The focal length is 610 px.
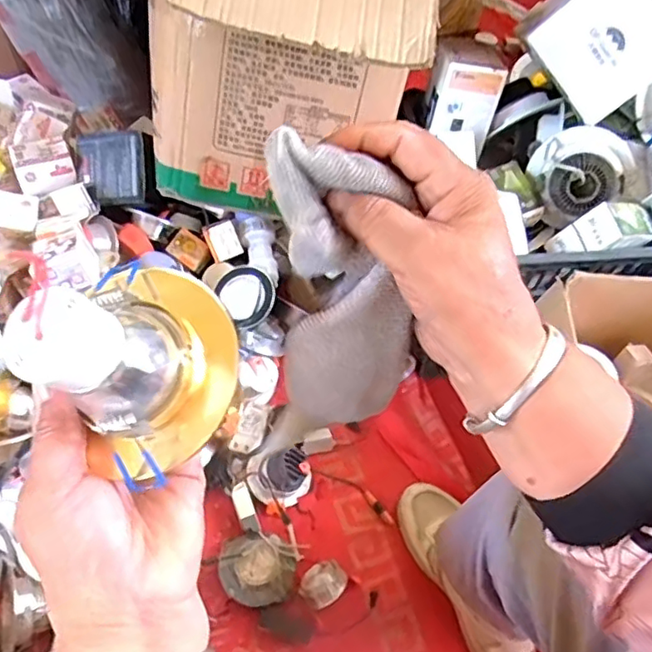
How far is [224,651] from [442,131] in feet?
2.434

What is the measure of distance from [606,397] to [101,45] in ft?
3.624

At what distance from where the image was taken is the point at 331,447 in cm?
88.1

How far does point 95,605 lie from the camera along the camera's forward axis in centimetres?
24.4

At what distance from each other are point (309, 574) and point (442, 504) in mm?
189

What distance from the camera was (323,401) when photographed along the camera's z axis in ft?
1.013

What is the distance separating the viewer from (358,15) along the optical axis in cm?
68.0

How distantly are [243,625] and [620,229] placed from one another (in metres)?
0.668

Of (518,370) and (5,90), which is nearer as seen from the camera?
(518,370)

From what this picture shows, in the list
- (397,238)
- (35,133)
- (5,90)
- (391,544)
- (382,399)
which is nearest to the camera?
(397,238)

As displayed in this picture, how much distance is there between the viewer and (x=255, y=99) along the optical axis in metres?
0.803

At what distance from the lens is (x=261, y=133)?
83.0 centimetres

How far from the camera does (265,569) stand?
75.0 centimetres

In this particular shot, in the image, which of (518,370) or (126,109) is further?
(126,109)

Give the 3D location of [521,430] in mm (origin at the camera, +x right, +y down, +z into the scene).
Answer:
(91, 49, 284)

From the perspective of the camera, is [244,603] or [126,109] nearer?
[244,603]

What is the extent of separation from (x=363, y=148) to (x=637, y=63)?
740 millimetres

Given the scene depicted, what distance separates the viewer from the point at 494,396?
27.6 centimetres

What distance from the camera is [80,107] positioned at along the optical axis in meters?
1.165

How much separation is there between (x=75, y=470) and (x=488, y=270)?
0.647ft

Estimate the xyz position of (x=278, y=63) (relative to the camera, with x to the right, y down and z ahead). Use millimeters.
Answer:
(-61, -337, 780)

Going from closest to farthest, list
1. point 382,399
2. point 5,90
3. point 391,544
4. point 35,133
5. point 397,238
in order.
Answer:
1. point 397,238
2. point 382,399
3. point 391,544
4. point 35,133
5. point 5,90

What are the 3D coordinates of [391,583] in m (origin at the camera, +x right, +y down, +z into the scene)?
(0.084, 0.330, 0.778)
